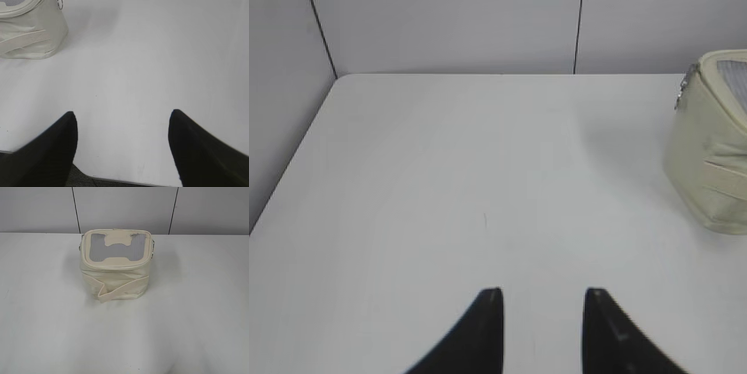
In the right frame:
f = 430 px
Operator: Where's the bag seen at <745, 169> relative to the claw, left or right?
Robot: Right, judging by the image.
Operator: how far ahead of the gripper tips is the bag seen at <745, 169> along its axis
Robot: 21.7 centimetres ahead.
